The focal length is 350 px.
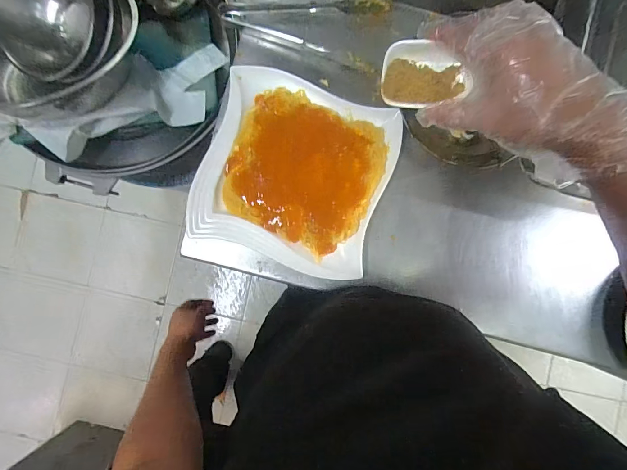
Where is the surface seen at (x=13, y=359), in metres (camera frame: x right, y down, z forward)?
(-1.087, 0.452, 1.281)

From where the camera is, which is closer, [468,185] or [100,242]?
[468,185]

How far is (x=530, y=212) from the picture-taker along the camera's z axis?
20.89 inches

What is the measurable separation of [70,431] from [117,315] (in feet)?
1.28

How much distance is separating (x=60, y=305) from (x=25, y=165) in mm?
521

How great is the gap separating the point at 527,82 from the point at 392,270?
1.025ft

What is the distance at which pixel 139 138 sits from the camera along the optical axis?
2.151 feet

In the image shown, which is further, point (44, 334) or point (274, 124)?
point (44, 334)

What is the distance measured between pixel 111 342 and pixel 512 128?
149.1 centimetres

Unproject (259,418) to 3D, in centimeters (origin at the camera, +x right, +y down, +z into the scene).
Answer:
(-6.7, 22.7, 43.8)

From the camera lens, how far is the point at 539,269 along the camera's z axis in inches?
20.77

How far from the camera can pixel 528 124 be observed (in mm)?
282

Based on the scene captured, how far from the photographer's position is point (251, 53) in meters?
0.54

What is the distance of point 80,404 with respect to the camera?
129.1cm

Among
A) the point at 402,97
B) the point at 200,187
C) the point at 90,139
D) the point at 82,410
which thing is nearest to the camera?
the point at 402,97

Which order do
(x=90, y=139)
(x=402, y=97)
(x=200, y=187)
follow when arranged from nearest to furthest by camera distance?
1. (x=402, y=97)
2. (x=200, y=187)
3. (x=90, y=139)

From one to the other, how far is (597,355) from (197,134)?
28.51 inches

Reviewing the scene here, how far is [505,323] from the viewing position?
52.9 cm

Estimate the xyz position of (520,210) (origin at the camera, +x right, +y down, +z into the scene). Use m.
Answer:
(0.309, -0.037, 0.530)

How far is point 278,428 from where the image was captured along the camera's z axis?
1.408ft

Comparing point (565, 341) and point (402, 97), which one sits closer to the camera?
point (402, 97)

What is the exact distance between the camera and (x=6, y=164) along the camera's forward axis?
1234mm

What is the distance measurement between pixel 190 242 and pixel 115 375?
43.78 inches
